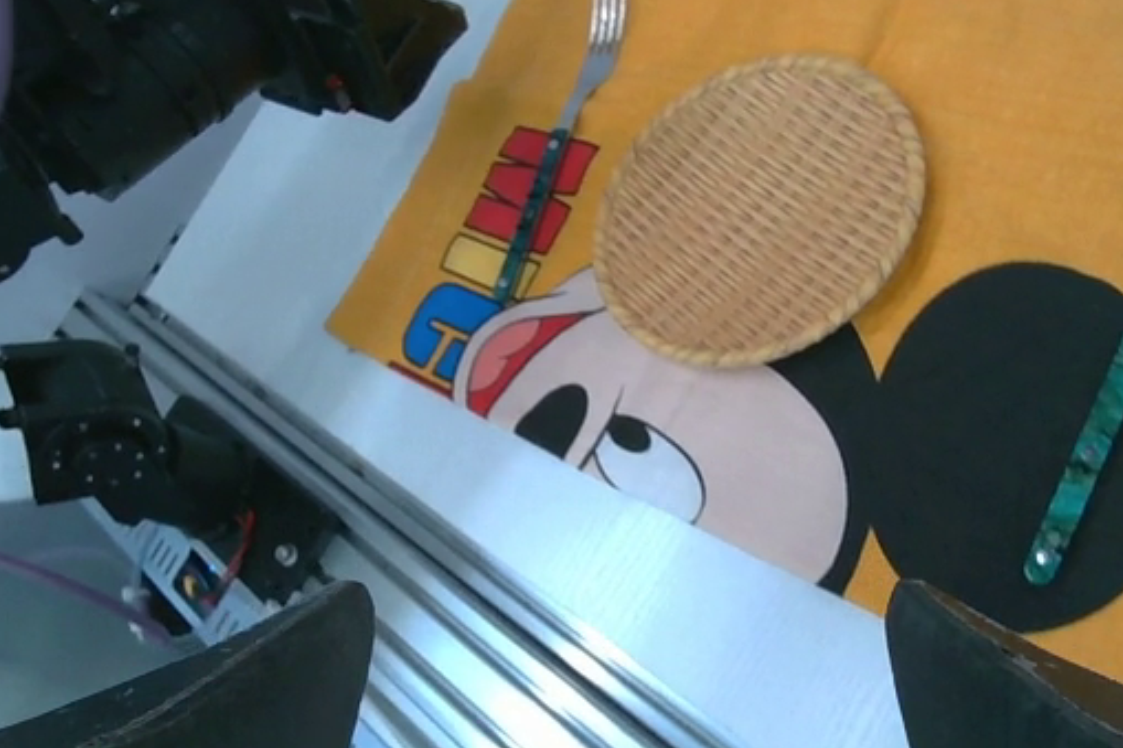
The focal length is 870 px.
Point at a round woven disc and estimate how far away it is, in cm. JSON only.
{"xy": [760, 212], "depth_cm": 46.5}
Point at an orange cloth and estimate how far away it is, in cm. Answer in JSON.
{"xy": [1049, 65], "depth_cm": 41.2}
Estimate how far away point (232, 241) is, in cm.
67.0
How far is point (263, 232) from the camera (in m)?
0.654
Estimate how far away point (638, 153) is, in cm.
49.9
